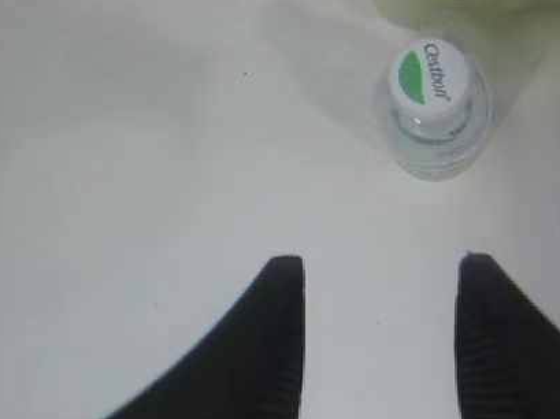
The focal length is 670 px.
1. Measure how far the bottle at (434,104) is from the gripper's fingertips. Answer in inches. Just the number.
5.8
